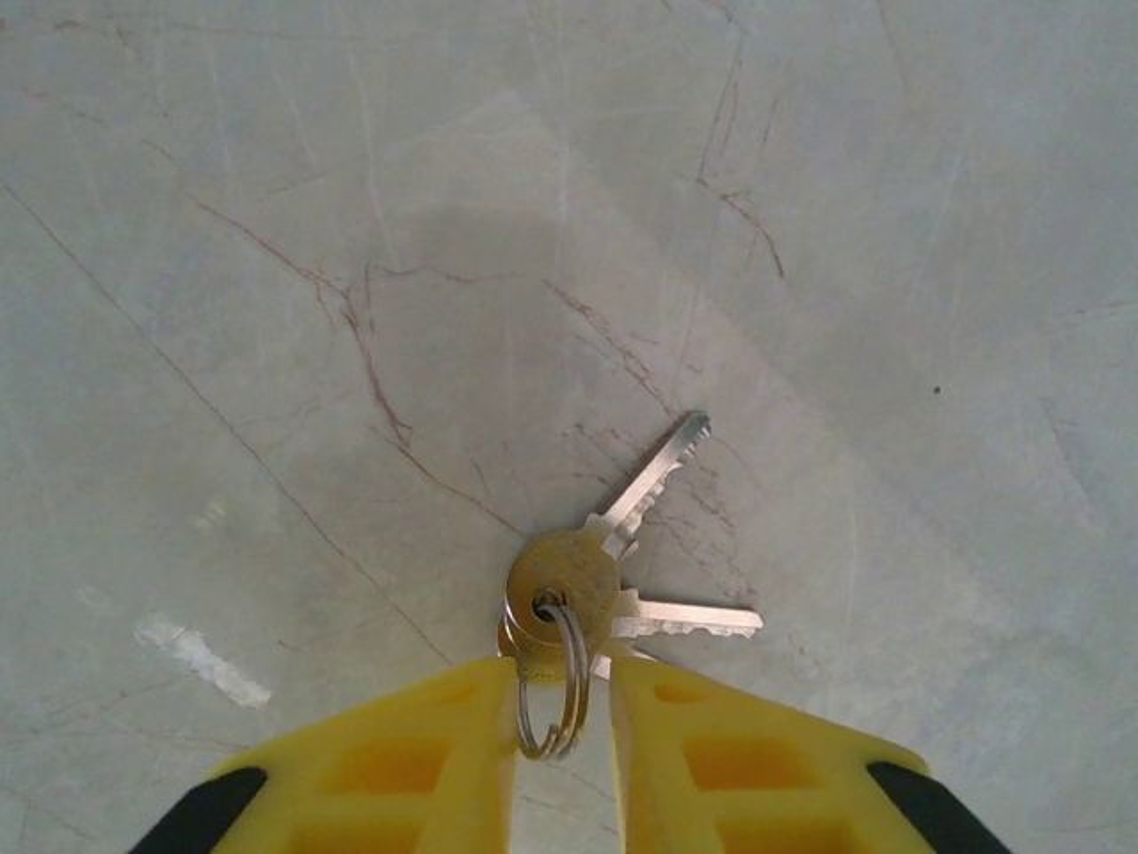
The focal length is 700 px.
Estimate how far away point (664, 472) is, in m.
0.10
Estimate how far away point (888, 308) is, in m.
0.10
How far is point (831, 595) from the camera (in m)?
0.11
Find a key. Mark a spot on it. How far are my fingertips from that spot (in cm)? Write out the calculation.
Where the fingertips would meet: at (564, 693), depth ~ 9.3 cm
Key: at (637, 618), depth ~ 10.6 cm
Forward = object depth - fingertip depth = 10.6 - 9.3 = 1.3 cm
Right of the fingertips ~ 1.1 cm
Down from the fingertips ~ -0.7 cm
Total distance = sqrt(forward**2 + right**2 + down**2) = sqrt(1.3**2 + 1.1**2 + (-0.7)**2) = 1.8 cm
